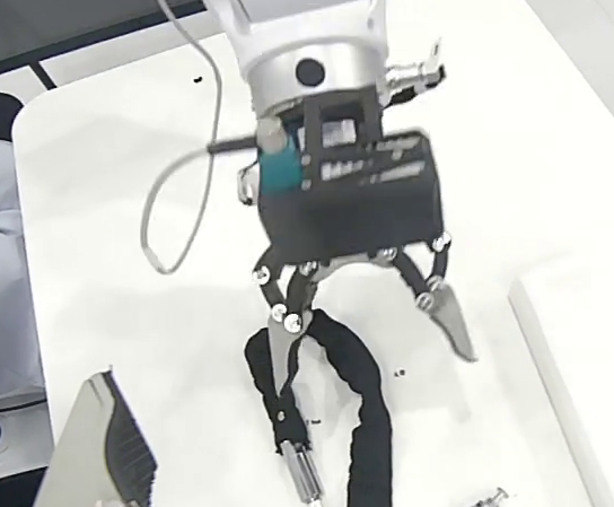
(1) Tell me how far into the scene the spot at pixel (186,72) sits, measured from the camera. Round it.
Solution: Somewhere near 67 cm.
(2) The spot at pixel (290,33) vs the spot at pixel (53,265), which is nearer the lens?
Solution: It's the spot at pixel (290,33).
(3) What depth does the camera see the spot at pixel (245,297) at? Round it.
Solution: Maybe 51 cm.
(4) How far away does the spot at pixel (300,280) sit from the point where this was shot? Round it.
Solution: Roughly 31 cm from the viewpoint.
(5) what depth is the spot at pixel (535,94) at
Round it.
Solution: Around 57 cm.
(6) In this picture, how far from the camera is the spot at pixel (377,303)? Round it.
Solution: 48 cm or so.
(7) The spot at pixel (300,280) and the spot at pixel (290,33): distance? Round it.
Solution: About 12 cm.
